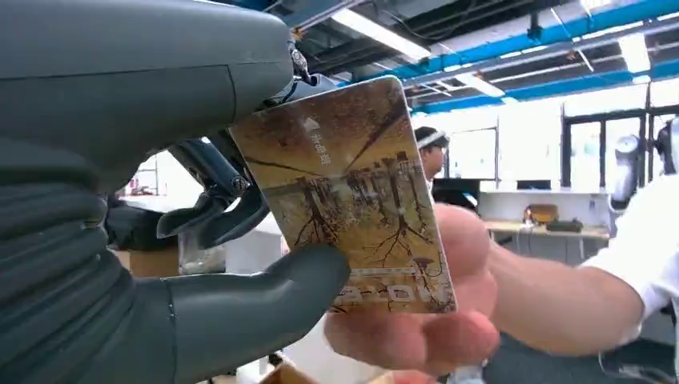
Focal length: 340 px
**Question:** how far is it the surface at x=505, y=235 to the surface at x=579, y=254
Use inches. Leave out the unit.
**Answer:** 15.6

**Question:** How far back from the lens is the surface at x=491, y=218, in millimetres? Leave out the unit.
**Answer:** 2389

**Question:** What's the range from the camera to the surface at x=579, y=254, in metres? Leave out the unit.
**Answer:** 1.867

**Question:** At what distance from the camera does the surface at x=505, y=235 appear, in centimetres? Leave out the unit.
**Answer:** 213.2

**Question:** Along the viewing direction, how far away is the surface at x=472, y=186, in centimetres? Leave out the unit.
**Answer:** 244.6

